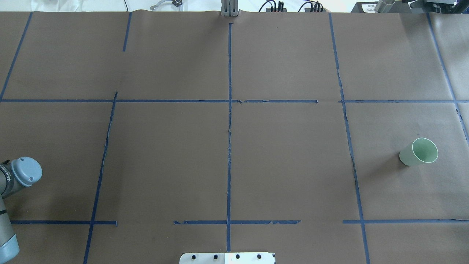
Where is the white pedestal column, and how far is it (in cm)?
(207, 257), 70.8 cm
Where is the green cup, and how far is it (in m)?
(423, 150), 0.797 m
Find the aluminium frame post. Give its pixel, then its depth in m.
(229, 8), 0.991 m
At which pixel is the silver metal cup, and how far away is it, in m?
(382, 6), 1.074 m
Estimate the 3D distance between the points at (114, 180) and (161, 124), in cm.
22.6
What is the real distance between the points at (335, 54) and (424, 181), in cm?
52.5
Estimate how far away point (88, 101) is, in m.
0.892
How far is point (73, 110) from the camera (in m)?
0.879
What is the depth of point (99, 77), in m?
0.929
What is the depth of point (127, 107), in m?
0.888
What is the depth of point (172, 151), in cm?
83.1
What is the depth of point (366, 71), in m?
0.942
